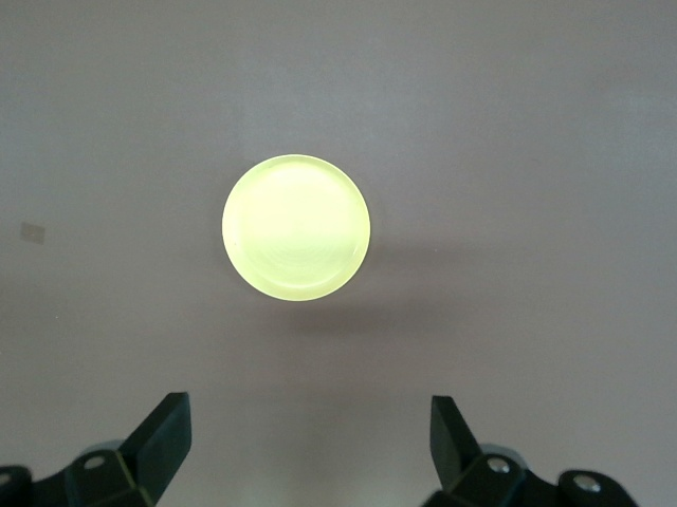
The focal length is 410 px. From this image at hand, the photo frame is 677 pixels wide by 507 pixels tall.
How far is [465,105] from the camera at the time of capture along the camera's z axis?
1.651 ft

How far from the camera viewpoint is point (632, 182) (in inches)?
20.54

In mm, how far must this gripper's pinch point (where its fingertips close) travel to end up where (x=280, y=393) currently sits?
436

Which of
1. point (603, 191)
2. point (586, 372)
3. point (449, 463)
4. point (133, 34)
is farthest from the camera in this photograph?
point (586, 372)

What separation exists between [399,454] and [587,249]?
0.39m

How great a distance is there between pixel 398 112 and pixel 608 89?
0.859 feet

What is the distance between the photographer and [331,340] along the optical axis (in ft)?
1.83

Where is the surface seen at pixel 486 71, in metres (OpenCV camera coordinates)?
(0.177, -0.225, 0.496)

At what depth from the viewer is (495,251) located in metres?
0.54

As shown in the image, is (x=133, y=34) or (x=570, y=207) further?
(x=570, y=207)

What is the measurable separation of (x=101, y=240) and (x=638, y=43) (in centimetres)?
71.4

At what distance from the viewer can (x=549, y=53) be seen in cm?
49.2

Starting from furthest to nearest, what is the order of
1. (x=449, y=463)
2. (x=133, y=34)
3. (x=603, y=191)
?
(x=603, y=191) > (x=133, y=34) > (x=449, y=463)

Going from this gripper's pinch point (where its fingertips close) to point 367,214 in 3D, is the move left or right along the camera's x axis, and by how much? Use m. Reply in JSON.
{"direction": "right", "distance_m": 0.044}

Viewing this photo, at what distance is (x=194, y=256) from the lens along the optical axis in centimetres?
53.6

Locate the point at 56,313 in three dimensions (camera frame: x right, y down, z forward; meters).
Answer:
(-0.384, 0.078, 0.547)

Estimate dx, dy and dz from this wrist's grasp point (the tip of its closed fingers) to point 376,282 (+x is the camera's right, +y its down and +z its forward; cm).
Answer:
(5.7, -2.3, 38.1)

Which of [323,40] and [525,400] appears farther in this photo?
[525,400]

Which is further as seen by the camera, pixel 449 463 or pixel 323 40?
pixel 323 40

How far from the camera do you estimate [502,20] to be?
0.48m

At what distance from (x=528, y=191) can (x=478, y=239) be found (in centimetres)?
8.7

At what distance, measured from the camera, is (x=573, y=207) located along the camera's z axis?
1.729 ft

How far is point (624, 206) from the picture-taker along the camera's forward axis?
527 mm

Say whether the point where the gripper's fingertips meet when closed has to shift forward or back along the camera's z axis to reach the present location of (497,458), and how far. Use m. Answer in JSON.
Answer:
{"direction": "back", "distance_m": 0.058}

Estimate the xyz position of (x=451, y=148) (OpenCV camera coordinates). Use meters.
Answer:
(0.138, -0.134, 0.513)

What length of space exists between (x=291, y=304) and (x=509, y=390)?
12.88 inches

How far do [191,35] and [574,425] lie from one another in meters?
0.73
